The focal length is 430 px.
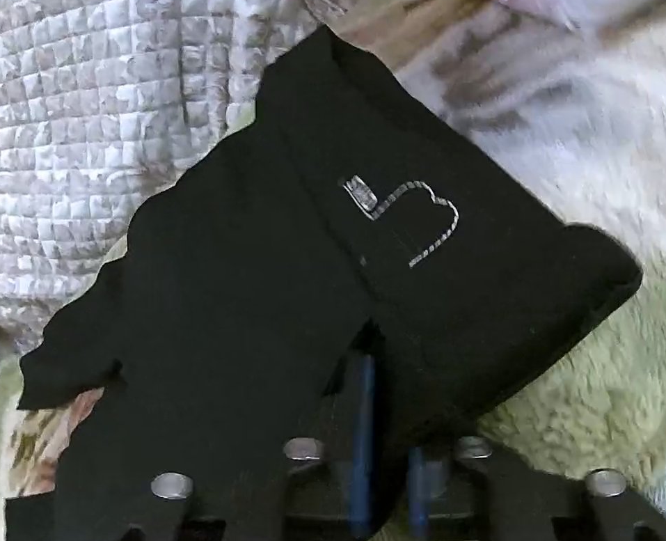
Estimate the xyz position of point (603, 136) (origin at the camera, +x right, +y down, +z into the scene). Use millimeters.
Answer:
(97, -49, 127)

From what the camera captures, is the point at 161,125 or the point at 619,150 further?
the point at 161,125

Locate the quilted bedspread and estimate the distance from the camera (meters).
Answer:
(74,83), 0.439 meters

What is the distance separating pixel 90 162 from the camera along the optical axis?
0.49 metres

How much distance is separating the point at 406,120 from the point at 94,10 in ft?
1.43

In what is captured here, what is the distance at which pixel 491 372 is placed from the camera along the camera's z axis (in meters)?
0.11

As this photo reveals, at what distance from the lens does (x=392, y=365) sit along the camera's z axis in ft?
0.42

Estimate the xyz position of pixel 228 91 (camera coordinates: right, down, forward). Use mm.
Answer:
(-129, -210, 471)

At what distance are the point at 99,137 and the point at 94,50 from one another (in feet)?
0.37

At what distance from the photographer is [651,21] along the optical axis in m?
0.13

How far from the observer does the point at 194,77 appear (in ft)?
1.49

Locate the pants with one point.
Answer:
[262,264]

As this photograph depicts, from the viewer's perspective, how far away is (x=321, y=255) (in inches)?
6.91

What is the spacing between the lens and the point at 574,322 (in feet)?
0.34

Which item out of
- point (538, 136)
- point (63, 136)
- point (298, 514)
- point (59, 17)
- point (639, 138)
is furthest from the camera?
point (63, 136)

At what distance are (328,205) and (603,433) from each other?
13.9cm

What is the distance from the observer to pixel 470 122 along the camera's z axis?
18.4 centimetres

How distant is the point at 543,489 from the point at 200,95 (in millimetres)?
513

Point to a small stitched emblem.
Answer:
[422, 222]

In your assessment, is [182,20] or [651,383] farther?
[182,20]
